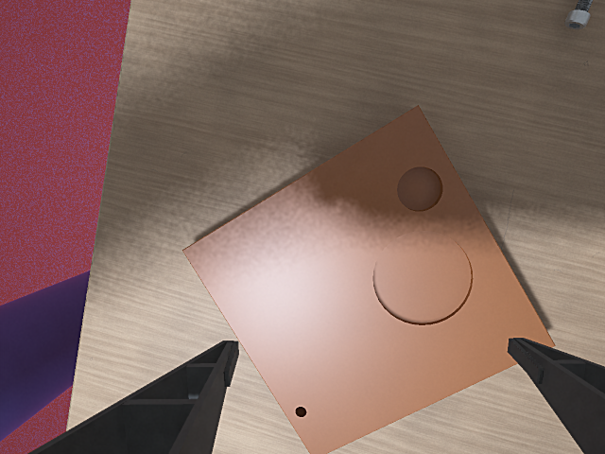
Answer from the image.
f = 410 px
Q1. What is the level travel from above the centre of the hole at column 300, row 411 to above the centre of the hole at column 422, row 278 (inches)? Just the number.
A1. 3.9

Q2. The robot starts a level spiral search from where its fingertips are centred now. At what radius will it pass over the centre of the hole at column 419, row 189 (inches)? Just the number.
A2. 1.9

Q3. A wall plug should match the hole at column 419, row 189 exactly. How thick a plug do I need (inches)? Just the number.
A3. 0.9

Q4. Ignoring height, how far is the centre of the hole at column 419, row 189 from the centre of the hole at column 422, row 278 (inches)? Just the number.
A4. 1.8

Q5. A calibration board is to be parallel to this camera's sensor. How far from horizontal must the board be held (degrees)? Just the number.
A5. 11

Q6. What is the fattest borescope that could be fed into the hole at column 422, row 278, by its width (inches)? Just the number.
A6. 2.0

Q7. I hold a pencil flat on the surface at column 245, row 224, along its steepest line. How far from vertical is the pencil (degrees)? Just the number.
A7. 90

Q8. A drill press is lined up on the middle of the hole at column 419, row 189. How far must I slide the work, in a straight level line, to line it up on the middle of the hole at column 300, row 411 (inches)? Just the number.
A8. 5.4

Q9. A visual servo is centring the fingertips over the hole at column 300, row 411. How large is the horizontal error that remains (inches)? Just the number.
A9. 3.5

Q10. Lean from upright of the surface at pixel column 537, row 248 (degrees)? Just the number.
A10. 90

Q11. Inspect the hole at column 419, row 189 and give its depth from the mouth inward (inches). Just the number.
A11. 0.2

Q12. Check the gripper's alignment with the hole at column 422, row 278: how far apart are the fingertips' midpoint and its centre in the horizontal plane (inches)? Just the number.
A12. 1.2

